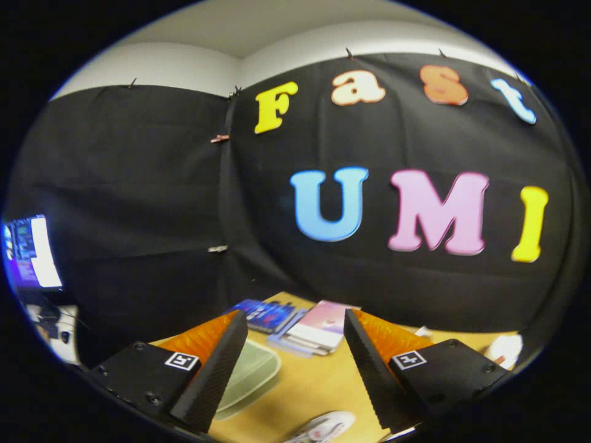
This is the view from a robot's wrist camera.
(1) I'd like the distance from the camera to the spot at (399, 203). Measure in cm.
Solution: Approximately 62.5cm.
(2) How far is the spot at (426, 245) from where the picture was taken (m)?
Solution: About 0.579m from the camera.
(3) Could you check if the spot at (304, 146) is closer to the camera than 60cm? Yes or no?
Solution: no
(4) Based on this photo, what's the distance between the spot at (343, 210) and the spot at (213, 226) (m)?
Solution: roughly 0.734m
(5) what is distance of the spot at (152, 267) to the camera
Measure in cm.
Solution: Roughly 81.1cm from the viewpoint.
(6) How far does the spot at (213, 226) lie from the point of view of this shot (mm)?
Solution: About 1087mm from the camera.
